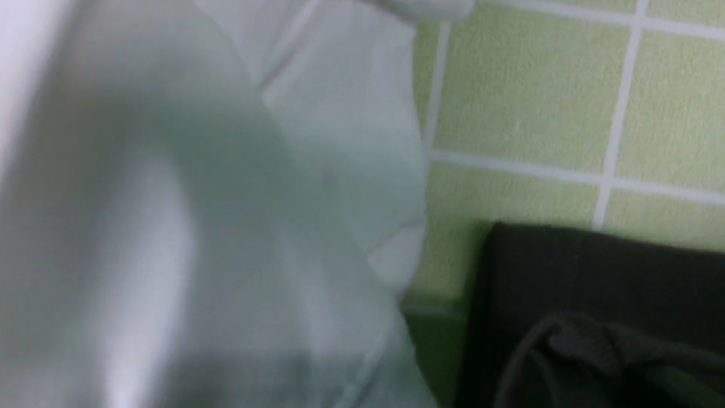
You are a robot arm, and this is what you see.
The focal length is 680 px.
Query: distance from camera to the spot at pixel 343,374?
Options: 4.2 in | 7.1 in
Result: 4.2 in
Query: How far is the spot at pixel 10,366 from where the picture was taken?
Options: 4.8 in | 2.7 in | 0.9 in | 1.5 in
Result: 2.7 in
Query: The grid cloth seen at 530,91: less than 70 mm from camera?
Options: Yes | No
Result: No
